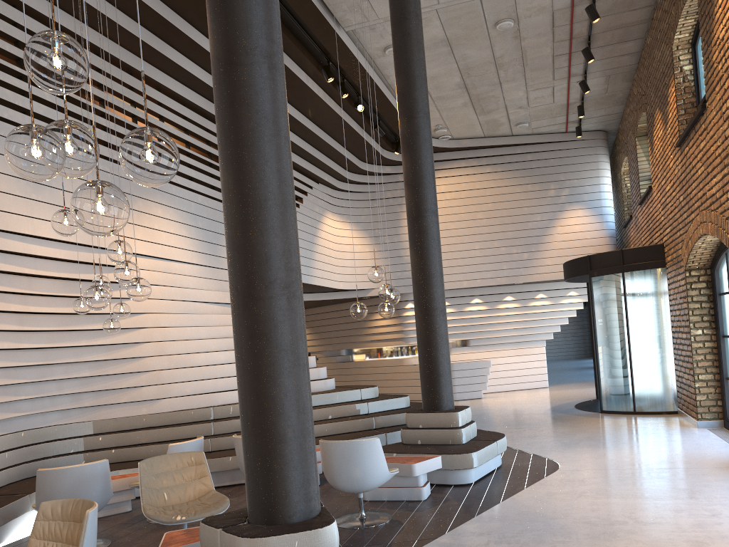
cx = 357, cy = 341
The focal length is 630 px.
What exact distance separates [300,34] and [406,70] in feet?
8.46

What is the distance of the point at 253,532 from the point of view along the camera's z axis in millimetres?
2959

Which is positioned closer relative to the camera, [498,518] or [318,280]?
[498,518]

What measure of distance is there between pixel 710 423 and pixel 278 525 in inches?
304

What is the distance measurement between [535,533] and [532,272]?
1104cm

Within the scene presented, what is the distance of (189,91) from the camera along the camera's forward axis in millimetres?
8953

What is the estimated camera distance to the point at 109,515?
6.52 metres

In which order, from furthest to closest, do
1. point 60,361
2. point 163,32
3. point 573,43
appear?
point 573,43 → point 163,32 → point 60,361

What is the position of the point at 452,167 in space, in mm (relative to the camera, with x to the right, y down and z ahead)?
(2279, -4173, 15024)

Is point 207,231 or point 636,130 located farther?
point 636,130

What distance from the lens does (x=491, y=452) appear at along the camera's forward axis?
22.5 ft

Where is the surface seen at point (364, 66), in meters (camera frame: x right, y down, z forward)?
(0.11, -4.38, 10.00)

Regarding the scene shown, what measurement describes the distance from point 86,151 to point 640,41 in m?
11.0

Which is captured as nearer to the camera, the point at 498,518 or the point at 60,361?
the point at 498,518

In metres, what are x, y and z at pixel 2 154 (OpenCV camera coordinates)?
(-3.34, -1.75, 5.91)

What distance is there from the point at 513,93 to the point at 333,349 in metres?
8.47

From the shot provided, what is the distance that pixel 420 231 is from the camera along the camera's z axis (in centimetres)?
729

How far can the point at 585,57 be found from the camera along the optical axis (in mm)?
10128

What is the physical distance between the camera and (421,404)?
9737 mm

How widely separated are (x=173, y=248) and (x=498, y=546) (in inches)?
231

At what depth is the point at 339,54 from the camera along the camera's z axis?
374 inches

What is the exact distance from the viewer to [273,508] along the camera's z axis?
3070 mm

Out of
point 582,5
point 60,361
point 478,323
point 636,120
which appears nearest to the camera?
point 60,361
